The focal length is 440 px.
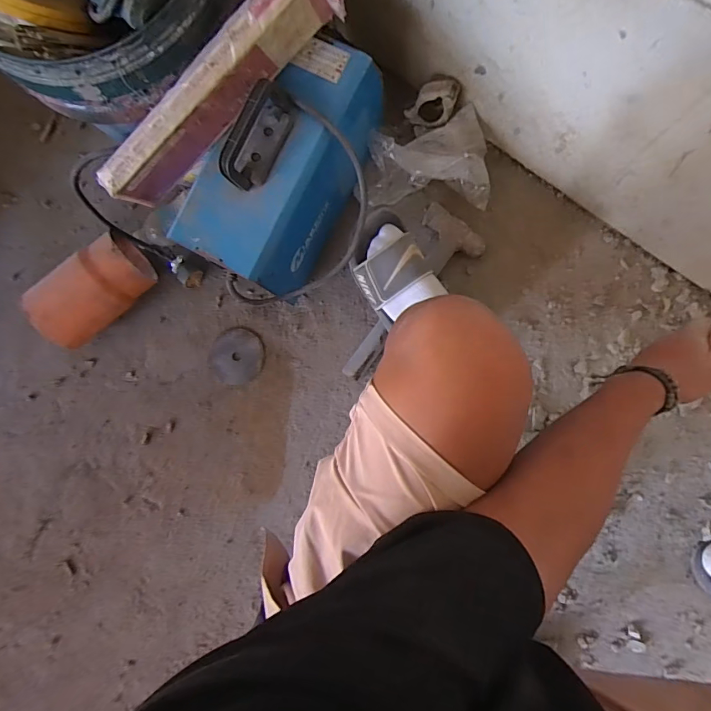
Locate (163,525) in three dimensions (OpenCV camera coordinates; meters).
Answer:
(-0.314, 0.277, 0.726)

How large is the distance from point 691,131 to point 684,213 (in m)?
0.140

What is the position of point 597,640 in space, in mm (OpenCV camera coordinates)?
(375, 442, 691)

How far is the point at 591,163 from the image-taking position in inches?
24.64

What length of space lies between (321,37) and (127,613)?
901 mm

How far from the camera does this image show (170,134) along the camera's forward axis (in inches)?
19.91

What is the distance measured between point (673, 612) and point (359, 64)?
91.4cm

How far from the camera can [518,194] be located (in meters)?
0.734

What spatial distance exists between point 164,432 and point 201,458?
0.245 feet

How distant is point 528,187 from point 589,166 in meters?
0.113

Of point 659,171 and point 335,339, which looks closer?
point 659,171

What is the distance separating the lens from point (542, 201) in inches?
28.93

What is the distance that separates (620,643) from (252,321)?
781 mm

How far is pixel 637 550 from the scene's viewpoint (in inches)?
27.50

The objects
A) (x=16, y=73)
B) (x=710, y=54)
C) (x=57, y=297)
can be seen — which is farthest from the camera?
(x=57, y=297)

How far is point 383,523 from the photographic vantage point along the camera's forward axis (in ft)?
0.929

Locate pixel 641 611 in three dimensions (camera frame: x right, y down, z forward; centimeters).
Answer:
(44.6, 39.9, 69.3)

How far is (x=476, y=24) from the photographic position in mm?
553

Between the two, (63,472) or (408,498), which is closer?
(408,498)

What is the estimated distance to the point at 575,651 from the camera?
2.268 ft

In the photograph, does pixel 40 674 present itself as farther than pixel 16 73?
Yes

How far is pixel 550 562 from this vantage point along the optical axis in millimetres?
271

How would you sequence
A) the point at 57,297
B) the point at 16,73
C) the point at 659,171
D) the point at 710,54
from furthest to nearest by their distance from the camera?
the point at 57,297 > the point at 659,171 > the point at 16,73 > the point at 710,54
